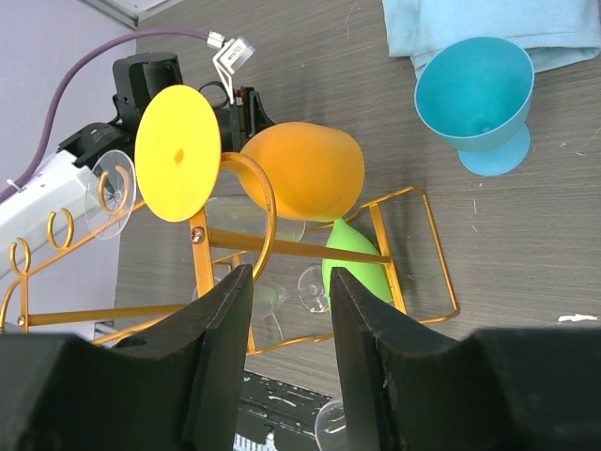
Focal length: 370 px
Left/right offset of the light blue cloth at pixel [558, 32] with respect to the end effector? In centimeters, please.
26 to the right
